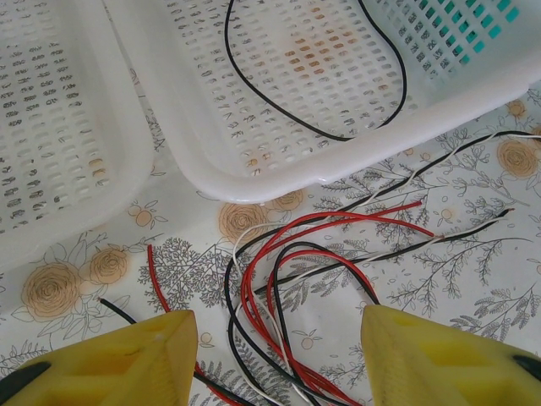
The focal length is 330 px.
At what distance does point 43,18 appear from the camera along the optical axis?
29.7cm

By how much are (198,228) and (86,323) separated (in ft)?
0.334

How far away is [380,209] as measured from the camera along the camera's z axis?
27.7 centimetres

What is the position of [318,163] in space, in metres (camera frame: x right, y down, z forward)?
(0.023, -0.020, 0.167)

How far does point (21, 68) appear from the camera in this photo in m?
0.280

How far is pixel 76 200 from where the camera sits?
25.2cm

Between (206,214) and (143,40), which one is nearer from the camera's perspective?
(143,40)

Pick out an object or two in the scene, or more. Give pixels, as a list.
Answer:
- looped cables (287,279)

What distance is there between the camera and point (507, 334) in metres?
0.255

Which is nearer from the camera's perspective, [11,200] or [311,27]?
[11,200]

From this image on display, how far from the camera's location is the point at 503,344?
68 millimetres

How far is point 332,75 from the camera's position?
1.003 ft

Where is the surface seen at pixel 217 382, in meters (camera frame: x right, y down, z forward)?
(-0.039, 0.125, 0.227)

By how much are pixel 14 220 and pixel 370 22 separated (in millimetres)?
357

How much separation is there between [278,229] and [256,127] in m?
0.092

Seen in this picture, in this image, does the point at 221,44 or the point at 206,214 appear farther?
the point at 221,44

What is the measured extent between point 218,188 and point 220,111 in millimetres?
146

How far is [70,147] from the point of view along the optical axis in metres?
0.264
